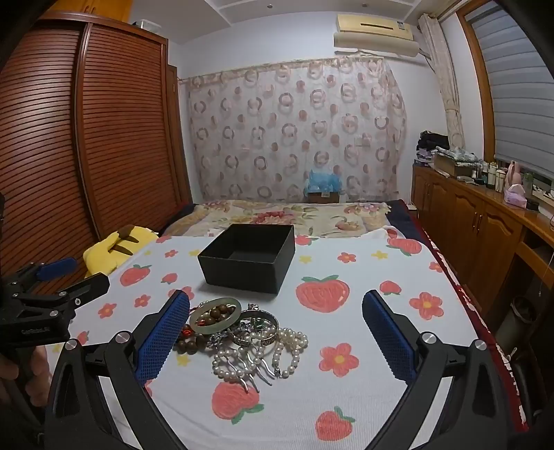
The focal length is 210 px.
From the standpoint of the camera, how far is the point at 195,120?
6.667 ft

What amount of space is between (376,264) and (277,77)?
2139mm

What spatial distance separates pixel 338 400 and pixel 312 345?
7.6 cm

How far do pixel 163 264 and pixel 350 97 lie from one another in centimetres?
212.6

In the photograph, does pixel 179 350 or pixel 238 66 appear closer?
pixel 179 350

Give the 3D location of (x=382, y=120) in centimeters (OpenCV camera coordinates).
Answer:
(104.6, -110.8, 169.7)

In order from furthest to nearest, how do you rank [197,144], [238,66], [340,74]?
[197,144], [238,66], [340,74]

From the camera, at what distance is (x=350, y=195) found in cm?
210.4

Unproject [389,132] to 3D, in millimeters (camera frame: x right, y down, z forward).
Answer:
(1118, -1005, 1725)

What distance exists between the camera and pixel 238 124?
6.562 feet

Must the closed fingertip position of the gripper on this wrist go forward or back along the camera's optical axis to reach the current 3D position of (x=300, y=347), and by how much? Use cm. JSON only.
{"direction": "forward", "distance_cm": 9.0}

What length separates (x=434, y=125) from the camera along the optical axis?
155.9cm

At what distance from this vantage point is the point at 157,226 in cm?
117.7

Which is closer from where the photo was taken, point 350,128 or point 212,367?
point 212,367

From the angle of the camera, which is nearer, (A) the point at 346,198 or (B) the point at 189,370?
(B) the point at 189,370

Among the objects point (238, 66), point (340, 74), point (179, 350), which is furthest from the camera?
point (238, 66)

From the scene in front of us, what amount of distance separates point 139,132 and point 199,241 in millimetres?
964

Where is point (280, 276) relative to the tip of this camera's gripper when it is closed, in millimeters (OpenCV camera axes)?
(5, 27, 188)

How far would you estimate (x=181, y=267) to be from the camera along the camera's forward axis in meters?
0.399

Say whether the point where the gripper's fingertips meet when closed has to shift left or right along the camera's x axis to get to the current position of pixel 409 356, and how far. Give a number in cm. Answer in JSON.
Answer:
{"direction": "right", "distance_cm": 4.6}

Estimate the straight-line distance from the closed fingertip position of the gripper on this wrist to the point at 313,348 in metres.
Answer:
0.135

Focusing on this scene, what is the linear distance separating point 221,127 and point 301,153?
90.1 centimetres

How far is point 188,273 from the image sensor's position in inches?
14.84

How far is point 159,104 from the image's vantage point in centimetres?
106.3

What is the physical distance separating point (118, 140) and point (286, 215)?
1109mm

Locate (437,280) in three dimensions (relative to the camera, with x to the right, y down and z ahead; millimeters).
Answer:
(266, 78, 274)

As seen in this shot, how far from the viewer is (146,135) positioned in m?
1.015
